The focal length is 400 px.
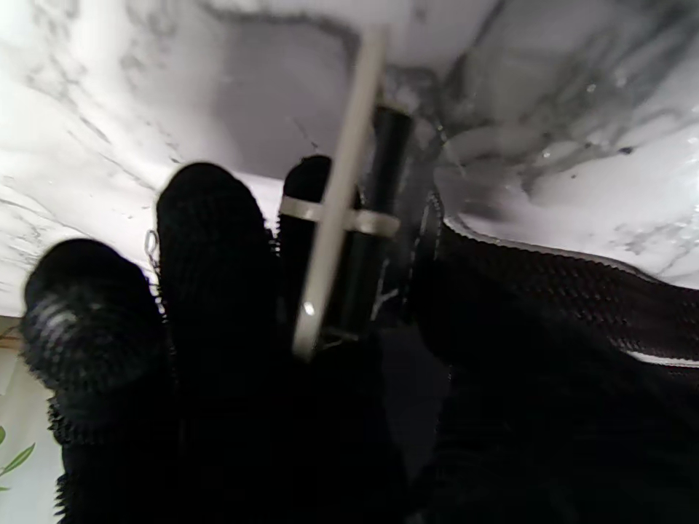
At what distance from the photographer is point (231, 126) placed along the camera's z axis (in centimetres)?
9.6

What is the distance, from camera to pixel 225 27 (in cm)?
7.0

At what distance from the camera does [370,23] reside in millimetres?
68

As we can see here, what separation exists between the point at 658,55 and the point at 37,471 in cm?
66.9

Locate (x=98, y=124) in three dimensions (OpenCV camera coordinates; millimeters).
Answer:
(-63, -35, 97)

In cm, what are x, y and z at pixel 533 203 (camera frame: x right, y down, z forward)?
(5.5, -1.8, 12.3)

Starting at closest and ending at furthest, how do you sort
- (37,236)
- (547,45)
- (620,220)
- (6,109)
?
(547,45), (6,109), (620,220), (37,236)

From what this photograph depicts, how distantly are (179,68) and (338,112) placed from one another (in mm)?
34

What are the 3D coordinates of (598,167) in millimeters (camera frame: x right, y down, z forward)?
(63, -24, 103)

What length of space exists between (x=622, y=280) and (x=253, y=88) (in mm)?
174

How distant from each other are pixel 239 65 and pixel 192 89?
0.014 meters

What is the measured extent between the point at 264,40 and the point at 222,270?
44 millimetres

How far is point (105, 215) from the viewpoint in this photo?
15.0 cm

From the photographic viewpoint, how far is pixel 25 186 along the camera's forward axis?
0.430 feet

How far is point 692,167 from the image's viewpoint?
101 mm

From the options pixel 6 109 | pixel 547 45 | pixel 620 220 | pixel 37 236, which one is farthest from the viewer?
pixel 37 236

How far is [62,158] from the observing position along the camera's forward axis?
0.371 feet

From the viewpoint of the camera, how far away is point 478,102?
3.32 inches

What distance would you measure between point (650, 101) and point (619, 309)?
0.123m

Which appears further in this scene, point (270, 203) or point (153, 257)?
point (153, 257)

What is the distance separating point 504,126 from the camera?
0.091m

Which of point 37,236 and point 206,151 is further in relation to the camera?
point 37,236

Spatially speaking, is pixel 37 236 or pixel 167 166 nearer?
pixel 167 166
